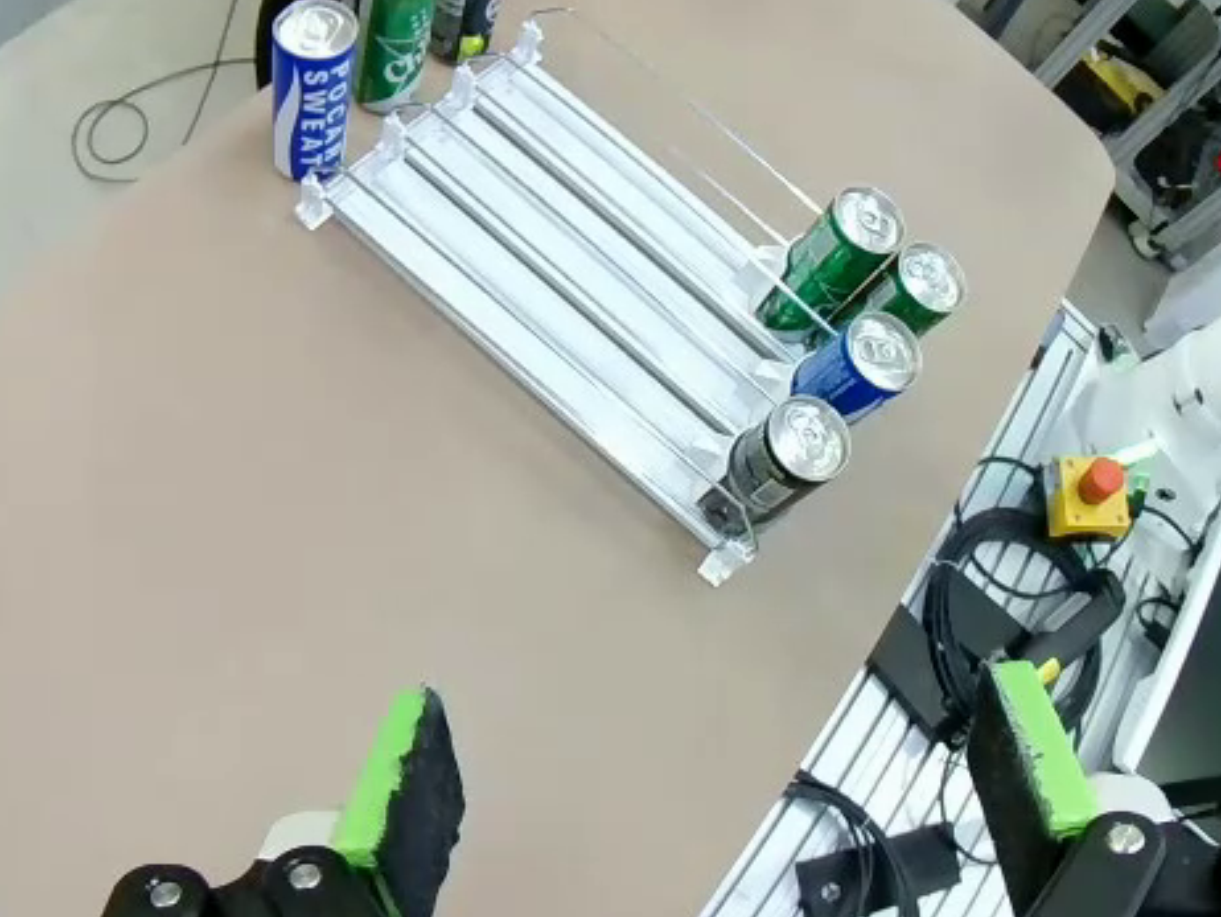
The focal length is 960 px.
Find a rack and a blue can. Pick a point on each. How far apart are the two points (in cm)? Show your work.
Rack: at (511, 202), depth ≈ 66.4 cm
Blue can: at (862, 368), depth ≈ 54.2 cm
Difference across the image ≈ 25.4 cm
Depth difference = 66.4 - 54.2 = 12.2 cm
Total distance = √(difference across the image² + depth difference²) = √(25.4² + 12.2²) = 28.2 cm
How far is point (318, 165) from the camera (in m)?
0.62
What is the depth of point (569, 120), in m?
0.71
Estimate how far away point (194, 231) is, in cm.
58.8
